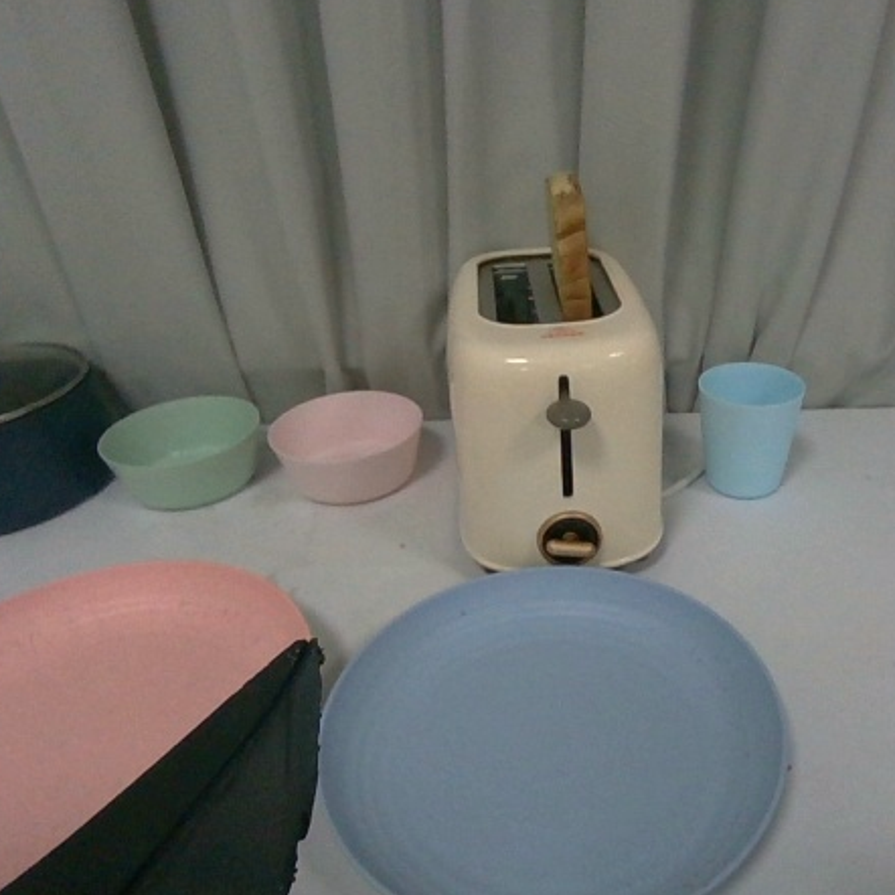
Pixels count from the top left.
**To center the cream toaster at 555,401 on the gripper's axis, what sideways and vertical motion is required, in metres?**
To line the gripper up with the cream toaster at 555,401 in its own frame, it should move 0.008 metres to the left and 0.130 metres down.

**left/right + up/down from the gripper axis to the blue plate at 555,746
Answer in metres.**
In the end effector's frame, pointing the fingers straight at the blue plate at 555,746 calls for a shift of 0.008 metres to the left and 0.258 metres down.

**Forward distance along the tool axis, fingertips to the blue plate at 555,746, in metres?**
The forward distance from the fingertips along the gripper's pointing direction to the blue plate at 555,746 is 0.205 metres.

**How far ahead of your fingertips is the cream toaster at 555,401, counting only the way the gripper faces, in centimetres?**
The forward distance from the fingertips along the gripper's pointing direction to the cream toaster at 555,401 is 33.9 centimetres.

